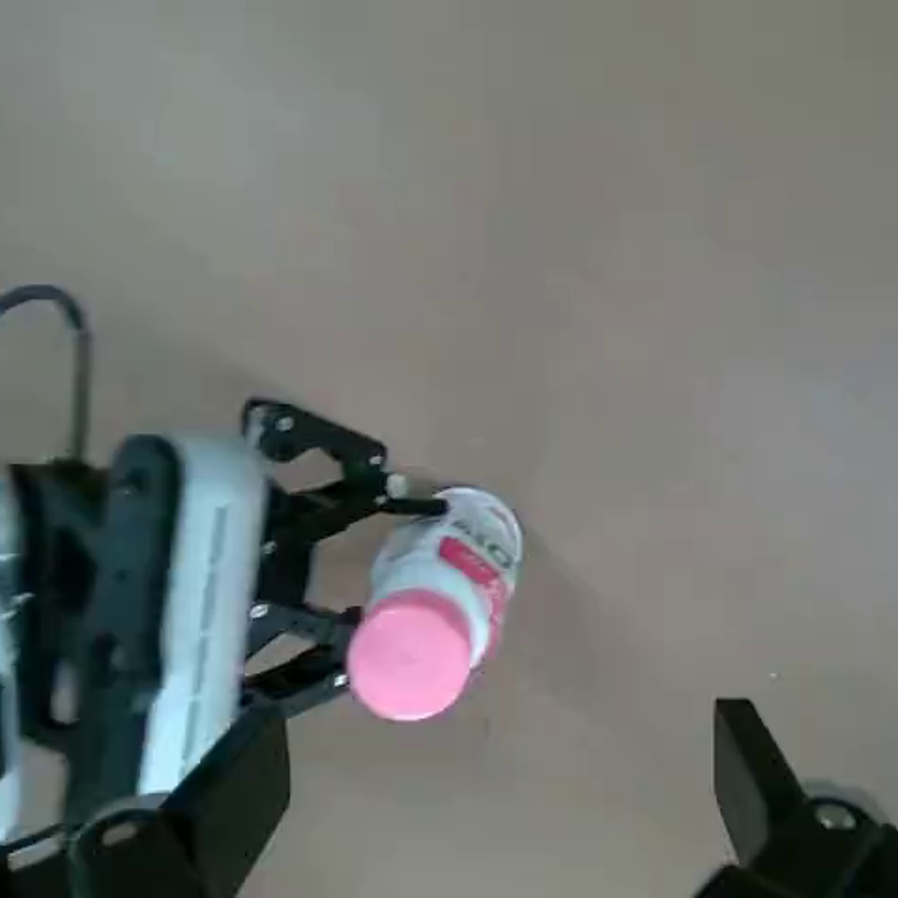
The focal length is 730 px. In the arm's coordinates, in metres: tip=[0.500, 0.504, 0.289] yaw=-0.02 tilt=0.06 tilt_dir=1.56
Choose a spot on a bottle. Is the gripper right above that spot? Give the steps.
Bottle: at (446, 571)
Spot straight below the gripper: (534, 520)
Gap right in the image ≈ -0.027 m
Gap up in the image ≈ 0.006 m (as if seen from straight overhead; perspective puts the point's pixel below the landing spot)
Image right, in the arm's axes = (cos(yaw), sin(yaw)) = (cos(-0.02), sin(-0.02)) = (1.000, -0.020)
Image up, in the arm's axes = (-sin(yaw), cos(yaw)) = (0.020, 1.000)
Move = gap right · image right + gap up · image up = -0.027 · (1.000, -0.020) + 0.006 · (0.020, 1.000) = (-0.027, 0.007) m
Target = tip + move = (0.500, 0.504) + (-0.027, 0.007) = (0.473, 0.511) m
Distance to move = √((-0.027)² + 0.007²) = 0.028 m
Lined up (within 0.02 m)? 0.028 ≥ 0.02, so no
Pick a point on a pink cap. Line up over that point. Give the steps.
Pink cap: at (408, 646)
Spot straight below the gripper: (534, 520)
Gap right in the image ≈ -0.035 m
Gap up in the image ≈ -0.009 m
Image right, in the arm's axes = (cos(yaw), sin(yaw)) = (cos(-0.02), sin(-0.02)) = (1.000, -0.020)
Image up, in the arm's axes = (-sin(yaw), cos(yaw)) = (0.020, 1.000)
Move = gap right · image right + gap up · image up = -0.035 · (1.000, -0.020) + (-0.009) · (0.020, 1.000) = (-0.035, -0.008) m
Target = tip + move = (0.500, 0.504) + (-0.035, -0.008) = (0.465, 0.496) m
Distance to move = √((-0.035)² + (-0.008)²) = 0.036 m
Lined up before the move (within 0.02 m)? 0.036 ≥ 0.02, so no
